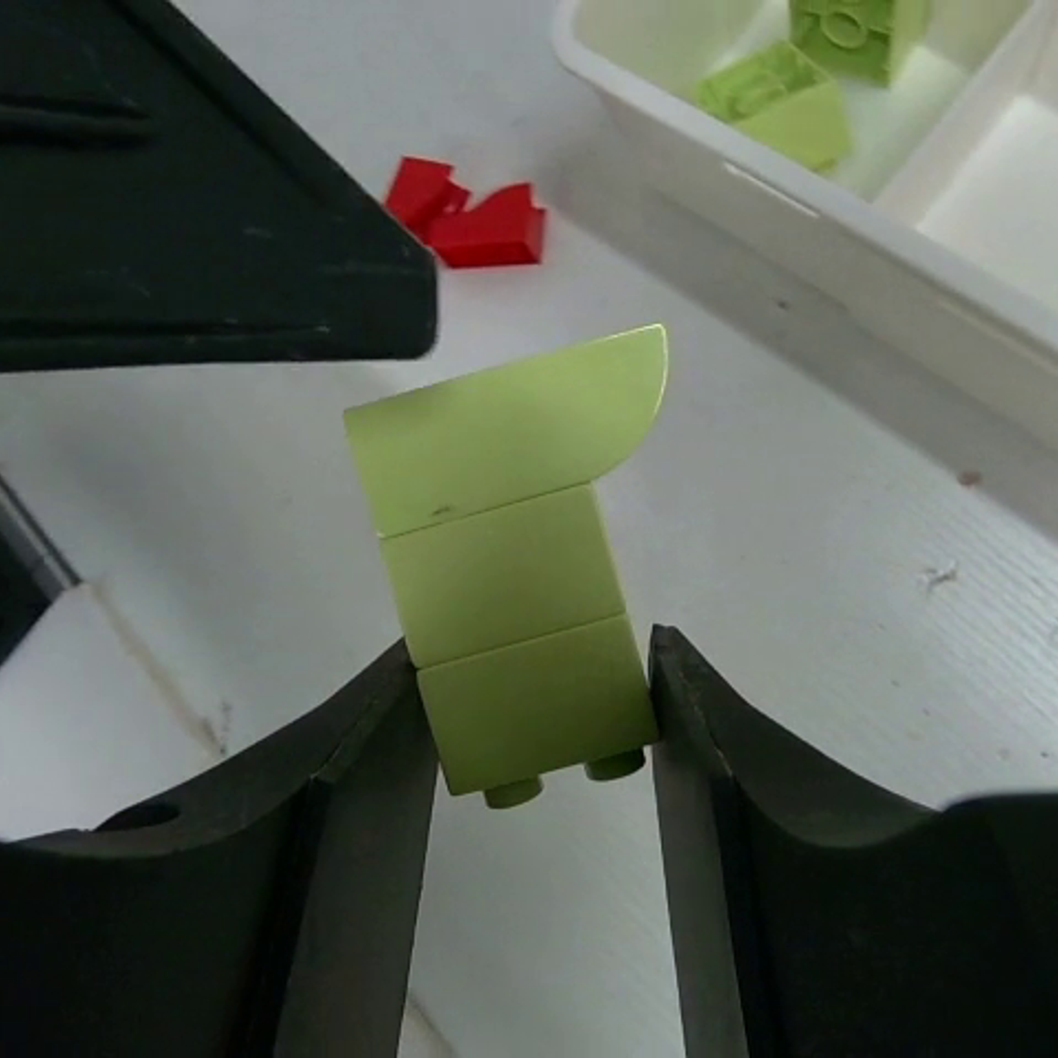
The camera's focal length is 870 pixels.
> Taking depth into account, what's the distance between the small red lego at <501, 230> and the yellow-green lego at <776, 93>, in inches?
3.4 inches
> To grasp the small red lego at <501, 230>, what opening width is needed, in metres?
0.019 metres
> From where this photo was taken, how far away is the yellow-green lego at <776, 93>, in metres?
0.231 metres
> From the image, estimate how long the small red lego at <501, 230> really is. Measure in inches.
1.4 inches
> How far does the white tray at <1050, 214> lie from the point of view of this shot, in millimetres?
227 millimetres
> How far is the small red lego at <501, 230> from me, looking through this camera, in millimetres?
260 millimetres
